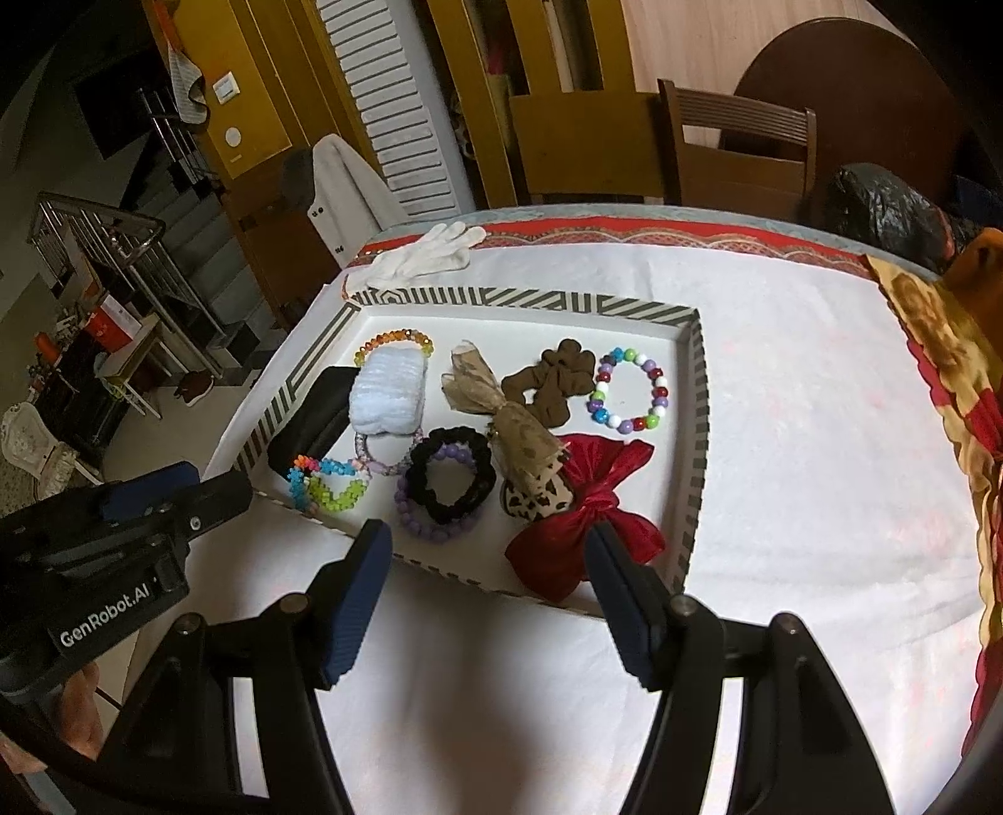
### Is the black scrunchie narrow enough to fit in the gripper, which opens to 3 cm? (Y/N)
N

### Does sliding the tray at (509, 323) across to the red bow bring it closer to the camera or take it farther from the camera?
closer

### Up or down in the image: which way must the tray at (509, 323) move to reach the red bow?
down

